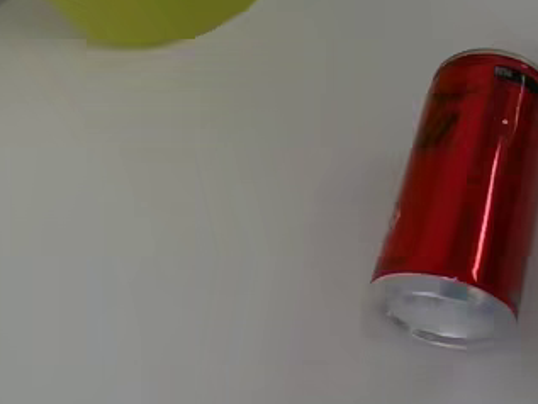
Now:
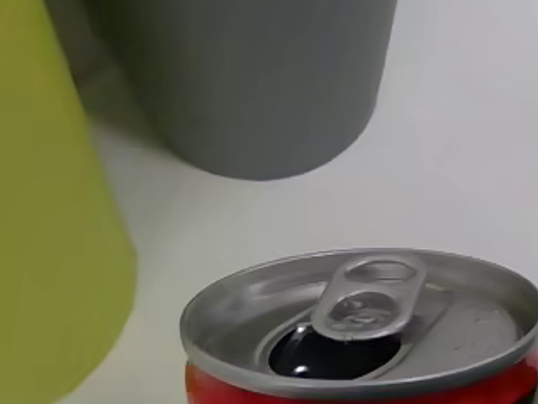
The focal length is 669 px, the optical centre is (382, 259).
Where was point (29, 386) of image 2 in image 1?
out of view
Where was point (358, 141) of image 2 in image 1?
out of view
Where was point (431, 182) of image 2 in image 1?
out of view
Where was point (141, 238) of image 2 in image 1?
out of view
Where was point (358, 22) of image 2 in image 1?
out of view
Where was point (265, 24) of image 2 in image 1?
out of view
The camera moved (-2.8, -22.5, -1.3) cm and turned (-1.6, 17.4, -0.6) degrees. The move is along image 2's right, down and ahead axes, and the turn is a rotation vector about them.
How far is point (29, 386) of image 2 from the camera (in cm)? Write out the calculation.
Match in image 1: out of view, so can't triangulate
Depth ≈ 32.0 cm
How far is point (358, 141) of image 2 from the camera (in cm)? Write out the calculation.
Match in image 1: out of view, so can't triangulate
Depth ≈ 43.5 cm
